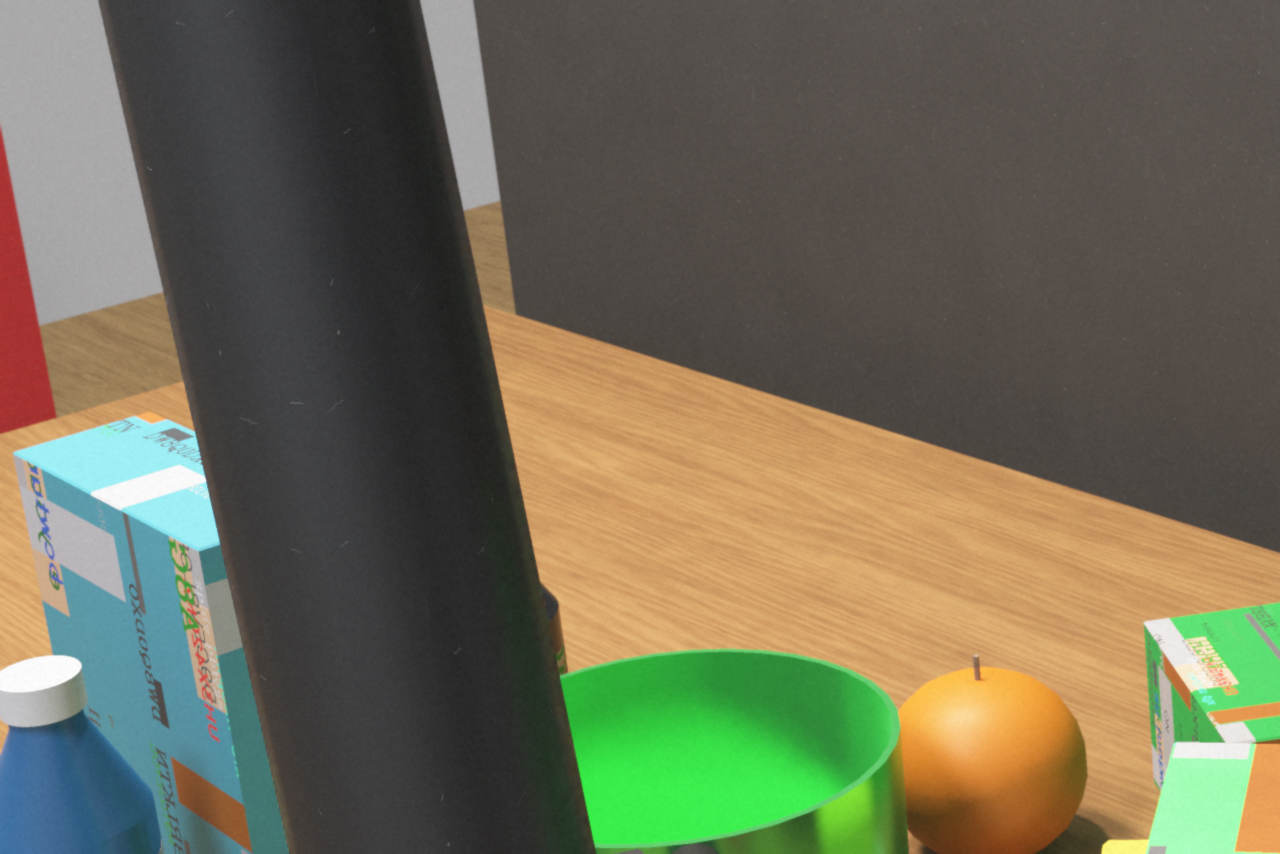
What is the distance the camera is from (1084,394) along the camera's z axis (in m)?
1.557

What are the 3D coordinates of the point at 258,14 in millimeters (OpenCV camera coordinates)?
(-81, -88, 595)

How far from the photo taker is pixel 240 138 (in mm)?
599

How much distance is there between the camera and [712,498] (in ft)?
5.137

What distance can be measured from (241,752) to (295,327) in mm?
411

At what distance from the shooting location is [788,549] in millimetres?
1478

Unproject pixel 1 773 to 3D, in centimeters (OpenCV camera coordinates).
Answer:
(-21.9, 11.9, 96.2)

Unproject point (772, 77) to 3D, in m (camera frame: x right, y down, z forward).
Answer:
(0.081, -0.214, 1.720)

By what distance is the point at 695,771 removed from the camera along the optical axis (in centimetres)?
113.3

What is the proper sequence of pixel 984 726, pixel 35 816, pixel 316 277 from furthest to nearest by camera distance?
pixel 984 726, pixel 35 816, pixel 316 277

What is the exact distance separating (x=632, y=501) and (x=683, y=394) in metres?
0.189

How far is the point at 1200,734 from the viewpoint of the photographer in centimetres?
107.5

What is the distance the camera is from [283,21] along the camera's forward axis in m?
0.596

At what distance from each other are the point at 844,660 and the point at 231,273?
761 millimetres

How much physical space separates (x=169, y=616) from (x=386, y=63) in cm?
43.4

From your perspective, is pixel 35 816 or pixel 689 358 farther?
pixel 689 358

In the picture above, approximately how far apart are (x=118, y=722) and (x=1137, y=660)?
0.480 m

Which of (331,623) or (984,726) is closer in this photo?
(331,623)

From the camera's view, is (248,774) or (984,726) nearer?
(248,774)

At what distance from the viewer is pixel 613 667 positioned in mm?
1117

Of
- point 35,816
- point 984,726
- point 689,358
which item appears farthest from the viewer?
point 689,358

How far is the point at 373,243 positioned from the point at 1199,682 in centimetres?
56.9

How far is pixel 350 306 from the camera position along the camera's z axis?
1.987ft
